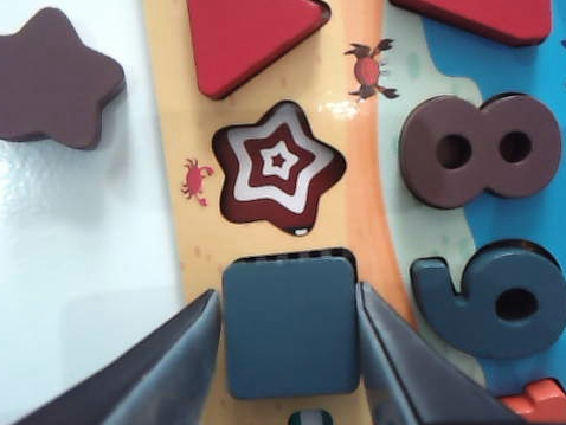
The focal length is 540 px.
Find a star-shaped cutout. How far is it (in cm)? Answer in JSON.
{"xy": [50, 85], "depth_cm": 12.0}
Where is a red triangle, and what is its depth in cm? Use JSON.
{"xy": [248, 18], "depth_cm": 12.2}
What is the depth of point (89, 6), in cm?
13.0
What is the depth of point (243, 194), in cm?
13.6
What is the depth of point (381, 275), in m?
0.135
